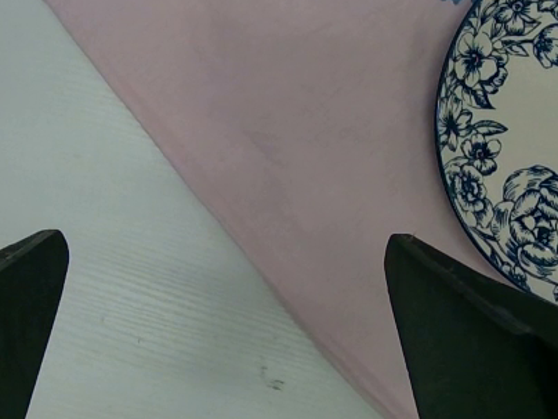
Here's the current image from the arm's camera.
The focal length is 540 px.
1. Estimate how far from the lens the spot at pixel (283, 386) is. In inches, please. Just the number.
12.7
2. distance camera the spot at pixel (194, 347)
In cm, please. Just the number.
31.8
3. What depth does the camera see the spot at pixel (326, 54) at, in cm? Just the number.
30.4
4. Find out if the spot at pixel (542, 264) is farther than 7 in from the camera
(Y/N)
Y
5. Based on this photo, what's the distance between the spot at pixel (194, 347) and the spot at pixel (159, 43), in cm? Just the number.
17.7
